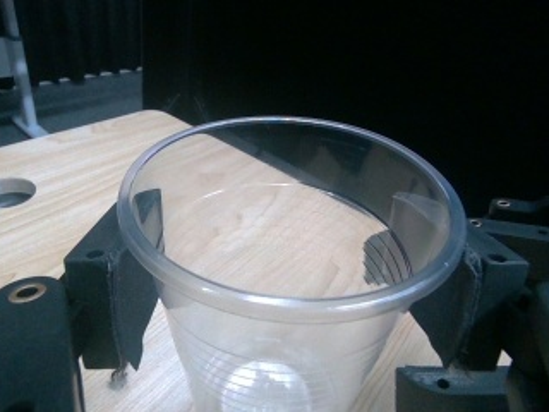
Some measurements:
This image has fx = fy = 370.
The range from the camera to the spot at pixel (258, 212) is 138 millimetres.
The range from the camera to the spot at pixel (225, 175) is 121 millimetres.
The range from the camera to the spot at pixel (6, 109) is 1659 millimetres.
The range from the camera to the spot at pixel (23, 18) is 1710 millimetres.
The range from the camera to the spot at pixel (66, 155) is 391 millimetres.
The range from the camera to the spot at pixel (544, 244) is 150 millimetres.
